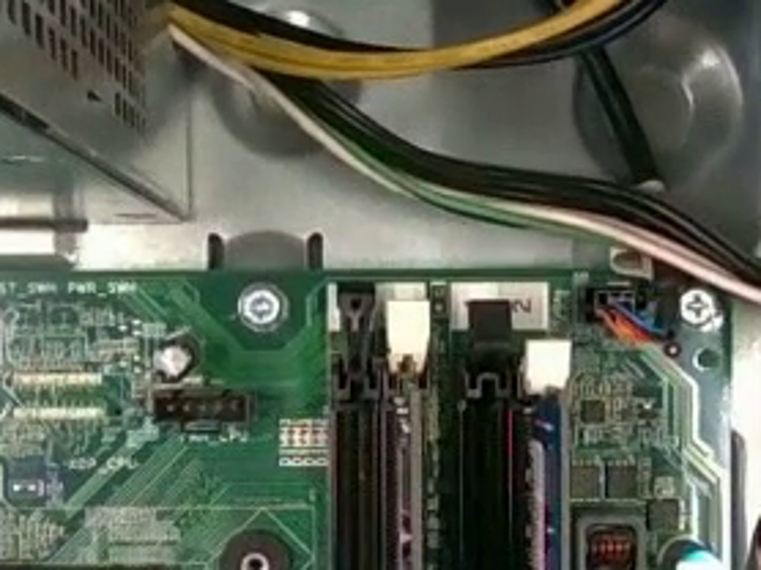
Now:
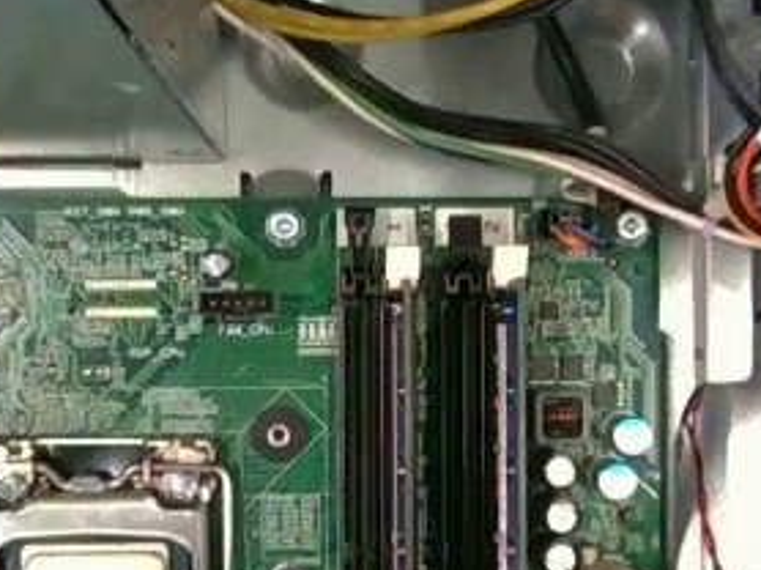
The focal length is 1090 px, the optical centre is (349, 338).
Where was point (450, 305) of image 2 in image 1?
[470, 409]
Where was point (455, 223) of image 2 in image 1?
[478, 308]
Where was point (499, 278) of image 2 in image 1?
[534, 380]
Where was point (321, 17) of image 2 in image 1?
[305, 48]
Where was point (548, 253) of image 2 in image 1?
[592, 339]
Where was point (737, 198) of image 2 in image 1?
out of view
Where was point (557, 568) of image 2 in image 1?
out of view
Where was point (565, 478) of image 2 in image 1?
out of view
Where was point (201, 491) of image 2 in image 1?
out of view
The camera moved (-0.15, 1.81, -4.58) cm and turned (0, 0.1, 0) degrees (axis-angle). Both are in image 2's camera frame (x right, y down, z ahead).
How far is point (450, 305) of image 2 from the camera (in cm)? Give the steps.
In image 1: (470, 409)
Lens distortion: small
Corrected for the turn = (470, 409) rotated by (0, -0.1, 0) degrees = (468, 409)
Disparity in y = 409 - 305 = 104 px
Pixels from centre = 409 - 338 = 71 px
Depth = (focal length * move down - pixels from centre * move ahead) / disparity = (1090 * 1.81 - 71 * (-4.58)) / 104 = (1972.9 - (-325.18)) / 104 = 2298.08 / 104 = 22.1 cm
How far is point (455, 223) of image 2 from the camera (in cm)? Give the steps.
In image 1: (478, 308)
Lens distortion: small
Corrected for the turn = (478, 308) rotated by (0, -0.1, 0) degrees = (476, 308)
Disparity in y = 308 - 223 = 85 px
Pixels from centre = 308 - 338 = -30 px
Depth = (focal length * move down - pixels from centre * move ahead) / disparity = (1090 * 1.81 - (-30) * (-4.58)) / 85 = (1972.9 - 137.4) / 85 = 1835.5 / 85 = 21.6 cm
